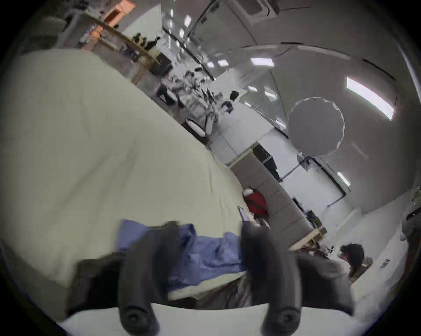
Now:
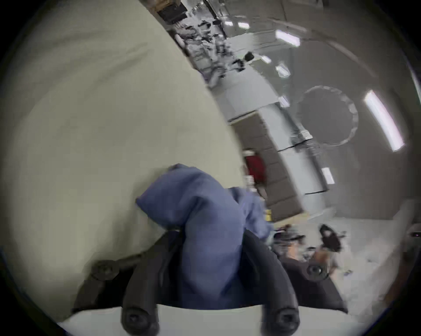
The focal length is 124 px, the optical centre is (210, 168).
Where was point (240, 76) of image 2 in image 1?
[231, 116]
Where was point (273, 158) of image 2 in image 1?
[273, 189]
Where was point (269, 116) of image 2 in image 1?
[271, 143]
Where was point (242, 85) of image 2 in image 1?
[236, 124]
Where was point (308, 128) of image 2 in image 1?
[299, 146]
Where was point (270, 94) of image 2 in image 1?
[264, 123]
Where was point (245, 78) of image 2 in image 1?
[236, 117]
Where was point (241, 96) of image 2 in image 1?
[238, 134]
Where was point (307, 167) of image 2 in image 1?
[321, 179]
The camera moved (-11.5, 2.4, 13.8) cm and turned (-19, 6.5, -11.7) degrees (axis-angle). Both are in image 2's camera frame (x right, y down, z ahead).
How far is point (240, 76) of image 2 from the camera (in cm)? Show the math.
Same point in image 1: (231, 116)
Lens distortion: too large to triangulate
Depth ≈ 286.6 cm
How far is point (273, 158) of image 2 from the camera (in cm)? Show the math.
Same point in image 1: (273, 189)
Lens distortion: too large to triangulate
Depth ≈ 102.3 cm
